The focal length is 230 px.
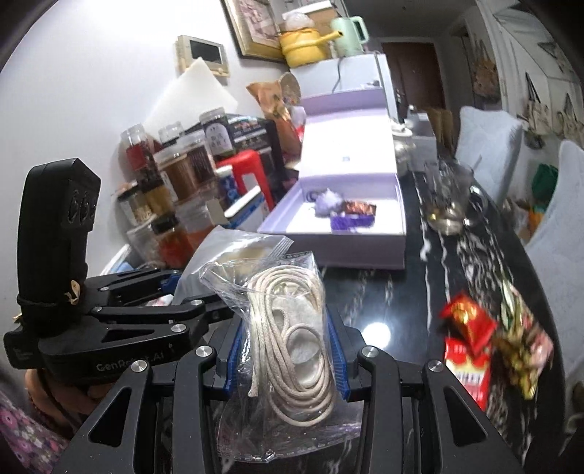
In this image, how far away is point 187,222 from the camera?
14.50 inches

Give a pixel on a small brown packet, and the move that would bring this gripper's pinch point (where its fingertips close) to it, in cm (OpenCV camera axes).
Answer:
(360, 209), offset (14.2, -11.5, 29.3)

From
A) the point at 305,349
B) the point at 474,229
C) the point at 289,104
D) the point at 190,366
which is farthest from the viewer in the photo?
the point at 289,104

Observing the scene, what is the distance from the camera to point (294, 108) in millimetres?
663

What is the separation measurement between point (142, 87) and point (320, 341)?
654 millimetres

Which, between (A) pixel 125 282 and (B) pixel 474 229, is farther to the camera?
(B) pixel 474 229

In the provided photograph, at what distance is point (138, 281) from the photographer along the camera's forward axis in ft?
0.461

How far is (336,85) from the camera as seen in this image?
89.5 centimetres

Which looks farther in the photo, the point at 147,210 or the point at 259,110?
the point at 259,110

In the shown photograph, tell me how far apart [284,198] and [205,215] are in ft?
0.520

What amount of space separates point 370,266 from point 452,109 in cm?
385.6

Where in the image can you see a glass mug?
(447, 204)

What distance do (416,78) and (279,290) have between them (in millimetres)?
4131

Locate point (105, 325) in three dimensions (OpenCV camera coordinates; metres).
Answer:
(-0.082, 0.035, 0.073)

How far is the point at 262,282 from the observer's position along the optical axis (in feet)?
0.406

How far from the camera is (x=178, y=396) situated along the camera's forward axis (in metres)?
0.051

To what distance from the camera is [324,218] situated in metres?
0.438

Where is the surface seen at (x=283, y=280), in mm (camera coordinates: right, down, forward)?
(-2, 18, 125)

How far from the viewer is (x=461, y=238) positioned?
0.966 feet
